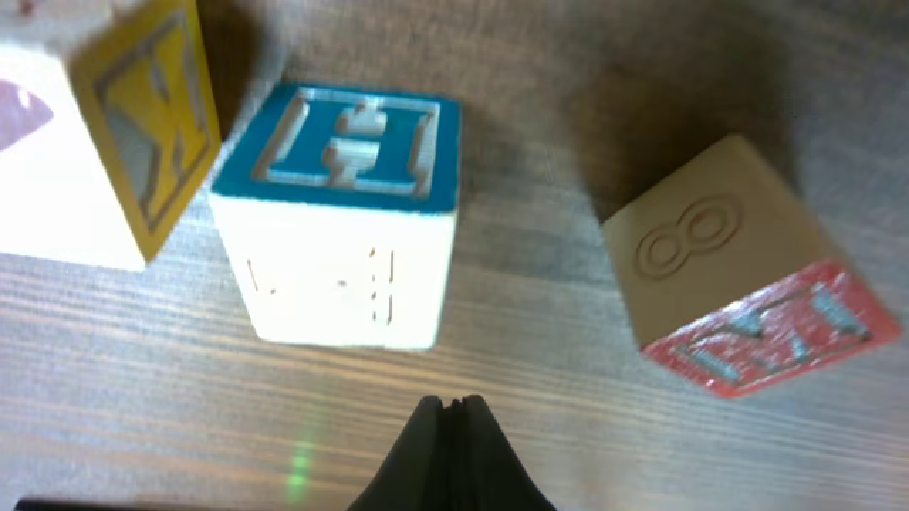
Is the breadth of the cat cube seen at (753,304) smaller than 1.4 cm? No
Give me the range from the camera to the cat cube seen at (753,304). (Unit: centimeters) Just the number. 6.8
